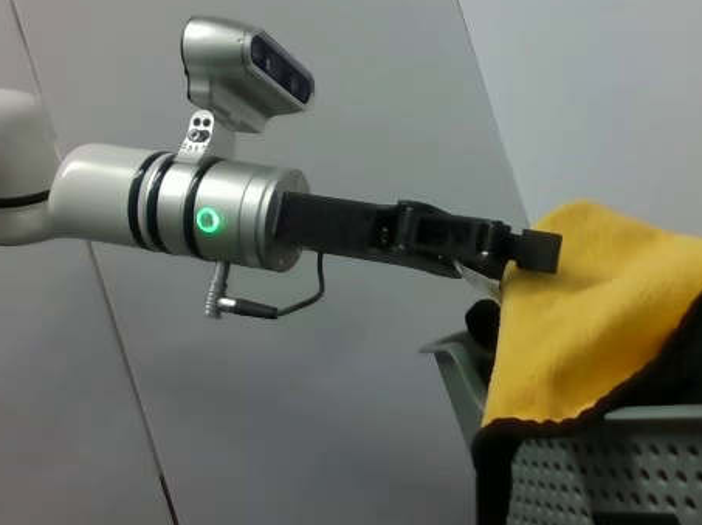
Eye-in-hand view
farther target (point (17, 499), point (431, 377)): point (431, 377)
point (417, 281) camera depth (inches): 32.4
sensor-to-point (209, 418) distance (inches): 29.4
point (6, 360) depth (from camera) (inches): 27.6
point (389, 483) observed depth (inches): 31.1
